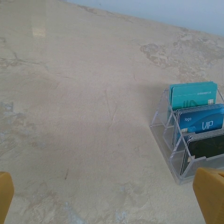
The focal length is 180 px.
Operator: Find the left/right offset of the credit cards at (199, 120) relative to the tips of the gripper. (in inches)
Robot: Right by 5.5 inches.
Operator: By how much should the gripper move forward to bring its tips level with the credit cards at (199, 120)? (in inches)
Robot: 6.1 inches.
